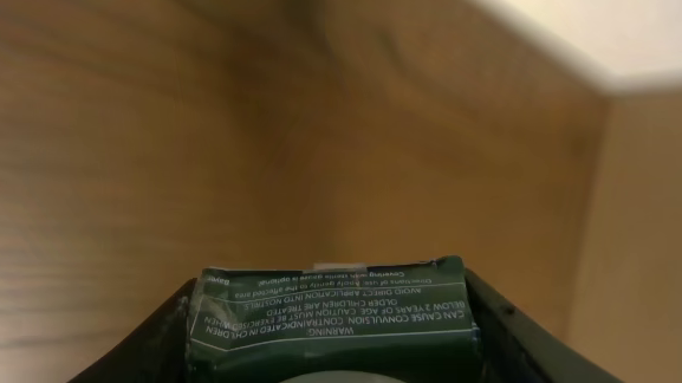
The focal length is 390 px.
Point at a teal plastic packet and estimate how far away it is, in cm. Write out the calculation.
Pixel: (376, 319)
Edges: (189, 319), (473, 319)
Span in the image = 473 - 189 = 284 px
True span ~ 5.2 cm
Distance from the camera = focal length * true span / span in the image = 390 * 5.2 / 284 = 7.1 cm
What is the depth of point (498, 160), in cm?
43.6
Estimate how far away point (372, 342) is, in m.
0.07
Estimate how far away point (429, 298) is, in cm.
7.2
